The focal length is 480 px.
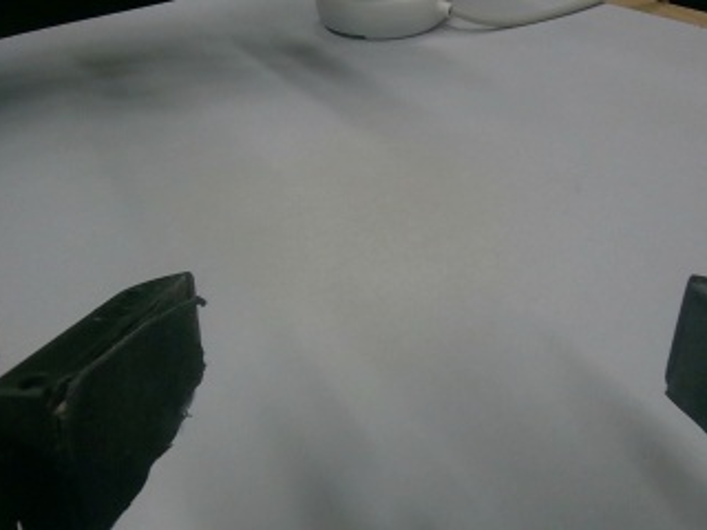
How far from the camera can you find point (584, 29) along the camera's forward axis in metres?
0.375

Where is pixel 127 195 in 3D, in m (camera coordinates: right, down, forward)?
(-0.121, -0.037, 0.265)

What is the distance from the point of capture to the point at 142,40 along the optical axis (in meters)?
0.430

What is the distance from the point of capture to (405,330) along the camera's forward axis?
183mm

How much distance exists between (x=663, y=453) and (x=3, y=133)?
0.401 metres

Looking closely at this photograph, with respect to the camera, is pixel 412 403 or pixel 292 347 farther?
pixel 292 347

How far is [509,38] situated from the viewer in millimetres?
375

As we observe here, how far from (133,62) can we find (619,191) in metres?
0.370

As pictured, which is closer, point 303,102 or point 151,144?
point 151,144

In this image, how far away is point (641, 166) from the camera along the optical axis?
242 millimetres

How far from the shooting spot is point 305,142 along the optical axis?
0.941 ft

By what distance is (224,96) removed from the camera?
339 millimetres

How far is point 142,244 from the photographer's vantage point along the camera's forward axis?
235 millimetres

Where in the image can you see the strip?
(381, 14)

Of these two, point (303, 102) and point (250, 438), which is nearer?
point (250, 438)

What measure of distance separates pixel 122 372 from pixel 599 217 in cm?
21.3

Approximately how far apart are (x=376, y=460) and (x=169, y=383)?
0.289ft

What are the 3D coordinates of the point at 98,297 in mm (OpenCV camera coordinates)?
(-109, 14, 212)
